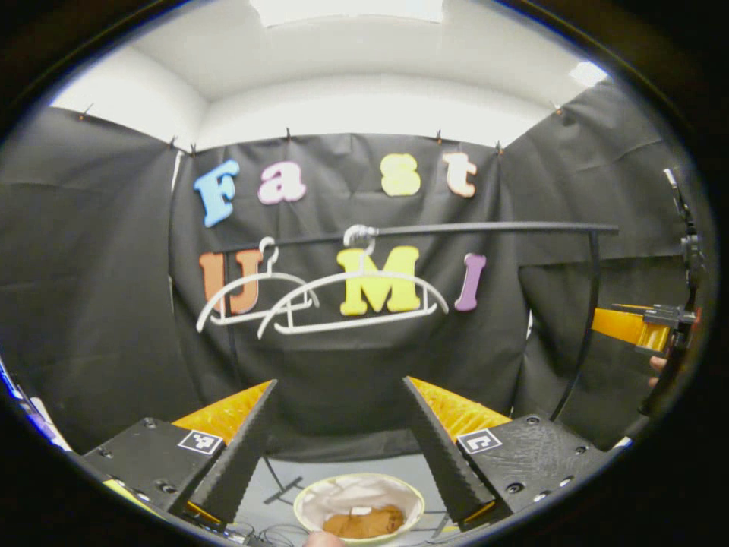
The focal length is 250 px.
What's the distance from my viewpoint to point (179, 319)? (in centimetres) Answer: About 82.2 cm from the camera.
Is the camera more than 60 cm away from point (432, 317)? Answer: yes
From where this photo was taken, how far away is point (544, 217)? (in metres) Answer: Approximately 0.712 m.
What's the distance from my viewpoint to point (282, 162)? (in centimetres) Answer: The camera is 86.5 cm from point (282, 162).
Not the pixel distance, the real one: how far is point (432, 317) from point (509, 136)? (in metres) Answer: Straight line: 0.987 m.
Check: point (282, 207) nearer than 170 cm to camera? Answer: yes
